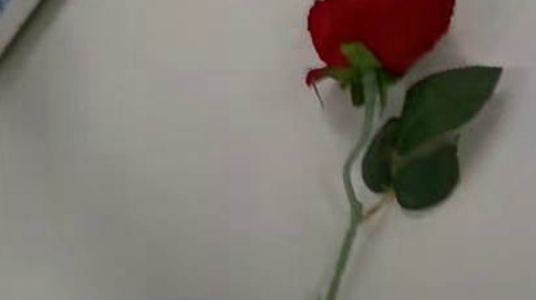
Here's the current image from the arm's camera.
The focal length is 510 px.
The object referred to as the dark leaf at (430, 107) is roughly 6.2 cm long.
